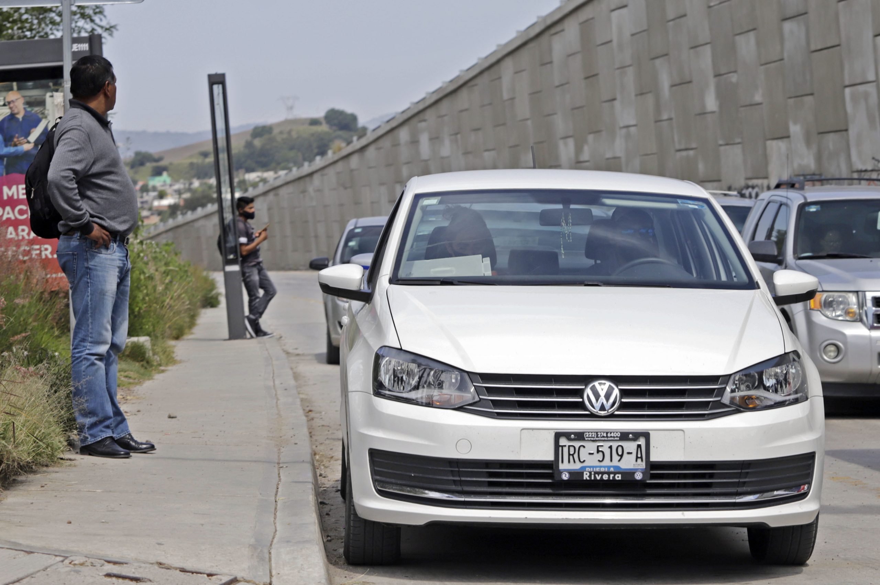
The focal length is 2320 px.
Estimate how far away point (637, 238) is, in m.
11.08
